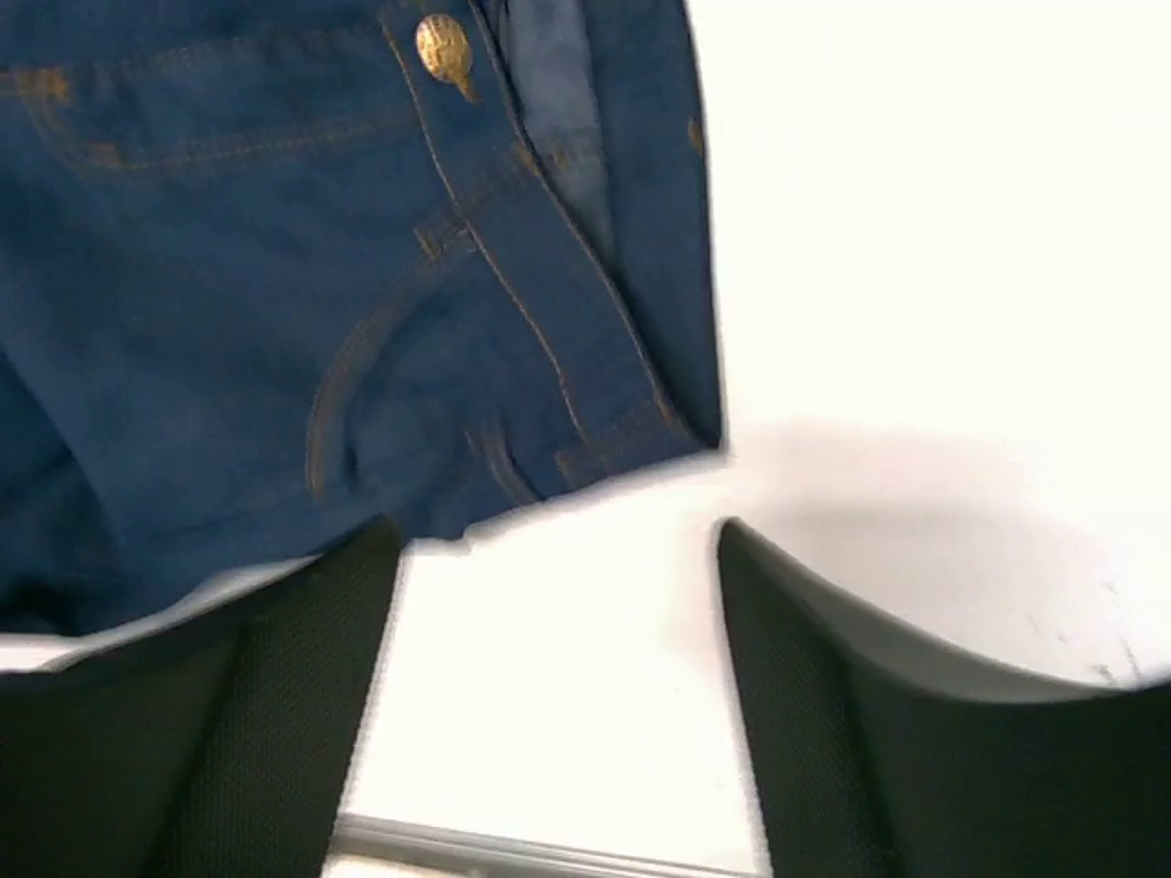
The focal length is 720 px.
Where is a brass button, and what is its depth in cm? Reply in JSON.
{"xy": [441, 46], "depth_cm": 29.2}
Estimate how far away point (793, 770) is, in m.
0.092
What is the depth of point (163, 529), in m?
0.329
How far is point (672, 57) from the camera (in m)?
0.273
